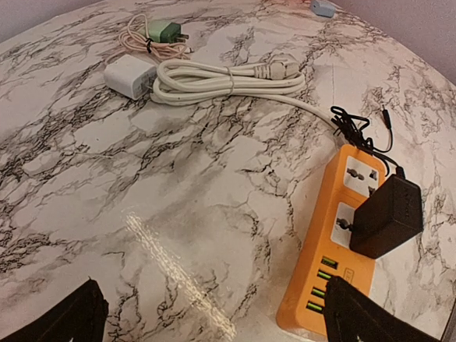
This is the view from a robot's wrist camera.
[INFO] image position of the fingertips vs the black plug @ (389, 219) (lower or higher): Lower.
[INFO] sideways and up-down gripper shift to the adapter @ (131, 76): Left: 0.082 m, then up: 0.060 m.
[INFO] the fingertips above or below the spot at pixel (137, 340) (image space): Above.
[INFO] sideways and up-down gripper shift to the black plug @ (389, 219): Right: 0.098 m, then up: 0.007 m.
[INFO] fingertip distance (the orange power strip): 0.160 m.
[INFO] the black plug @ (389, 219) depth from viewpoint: 0.121 m.
